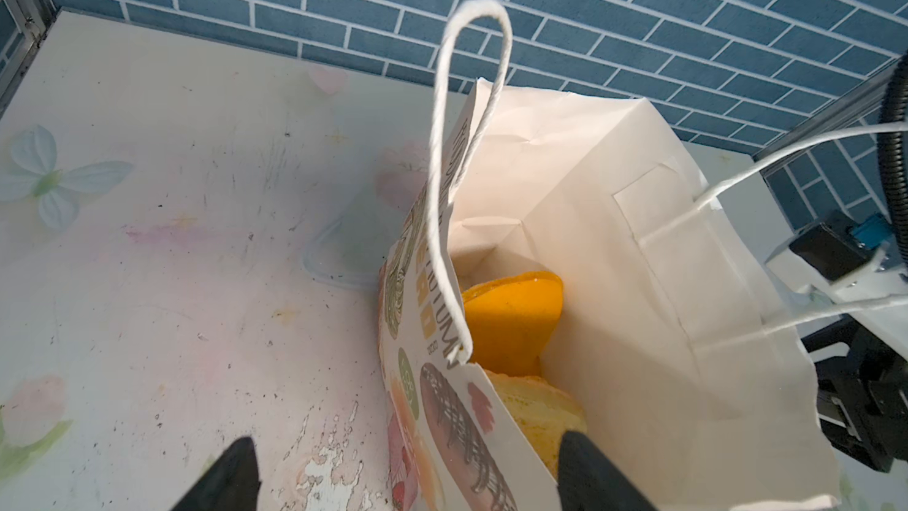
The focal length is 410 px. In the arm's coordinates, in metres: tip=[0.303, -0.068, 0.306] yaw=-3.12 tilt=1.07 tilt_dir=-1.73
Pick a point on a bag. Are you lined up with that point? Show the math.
Bag: pixel (563, 183)
Going straight down, the gripper lands at: (290, 488)
Gap right in the picture ≈ 0.147 m
Gap up in the picture ≈ 0.165 m
Picture right, in the arm's axes = (cos(yaw), sin(yaw)) = (cos(-3.12), sin(-3.12)) = (-1.000, -0.022)
Picture up, in the arm's axes = (-sin(yaw), cos(yaw)) = (0.022, -1.000)
Move = gap right × picture right + gap up × picture up = 0.147 × (-1.000, -0.022) + 0.165 × (0.022, -1.000) = (-0.143, -0.168) m
New position = tip + move = (0.303, -0.068) + (-0.143, -0.168) = (0.160, -0.236) m
Length of the move = √((-0.143)² + (-0.168)²) = 0.221 m
Lined up (within 0.02 m)? 0.221 ≥ 0.02, so no
